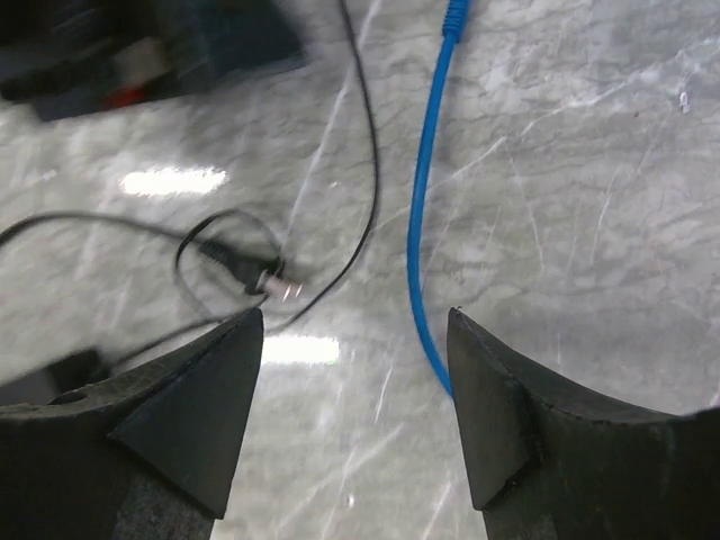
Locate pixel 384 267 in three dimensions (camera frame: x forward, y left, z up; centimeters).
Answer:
(22.9, -0.8, 0.0)

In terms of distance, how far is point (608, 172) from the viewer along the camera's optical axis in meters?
0.213

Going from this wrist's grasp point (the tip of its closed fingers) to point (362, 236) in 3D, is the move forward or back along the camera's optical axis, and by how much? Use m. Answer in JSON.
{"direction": "forward", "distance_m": 0.079}

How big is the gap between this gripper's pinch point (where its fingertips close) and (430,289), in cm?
8.6

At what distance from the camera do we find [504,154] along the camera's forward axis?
0.218 metres

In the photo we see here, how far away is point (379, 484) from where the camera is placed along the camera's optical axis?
0.239m

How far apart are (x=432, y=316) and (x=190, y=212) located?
140mm

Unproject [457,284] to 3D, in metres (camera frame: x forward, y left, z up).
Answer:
(0.225, -0.045, -0.008)

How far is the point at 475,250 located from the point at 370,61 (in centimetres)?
10.8

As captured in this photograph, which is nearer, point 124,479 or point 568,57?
point 124,479

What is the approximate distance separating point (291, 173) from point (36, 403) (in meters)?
0.169

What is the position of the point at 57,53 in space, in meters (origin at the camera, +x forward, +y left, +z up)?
(0.117, 0.083, 0.057)

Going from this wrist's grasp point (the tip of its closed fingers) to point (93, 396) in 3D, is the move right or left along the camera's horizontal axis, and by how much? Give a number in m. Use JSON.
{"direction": "left", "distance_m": 0.043}

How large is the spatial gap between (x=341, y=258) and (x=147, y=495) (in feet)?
0.539

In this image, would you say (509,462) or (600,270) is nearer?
(509,462)

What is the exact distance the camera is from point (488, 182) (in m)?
0.220

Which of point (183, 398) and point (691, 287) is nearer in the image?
point (183, 398)

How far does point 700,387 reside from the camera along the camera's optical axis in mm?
216

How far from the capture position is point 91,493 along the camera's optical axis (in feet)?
0.203

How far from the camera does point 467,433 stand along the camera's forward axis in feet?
0.386

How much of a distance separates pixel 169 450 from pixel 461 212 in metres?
0.175

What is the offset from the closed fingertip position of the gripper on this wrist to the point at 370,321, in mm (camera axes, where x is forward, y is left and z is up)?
(83, -6, -9)

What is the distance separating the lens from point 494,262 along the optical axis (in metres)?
0.222

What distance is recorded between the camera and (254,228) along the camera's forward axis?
9.24 inches

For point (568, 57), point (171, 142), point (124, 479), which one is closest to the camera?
point (124, 479)

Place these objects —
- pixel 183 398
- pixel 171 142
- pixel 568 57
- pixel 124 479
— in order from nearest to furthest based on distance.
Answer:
pixel 124 479
pixel 183 398
pixel 568 57
pixel 171 142

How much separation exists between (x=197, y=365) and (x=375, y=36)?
0.619 feet
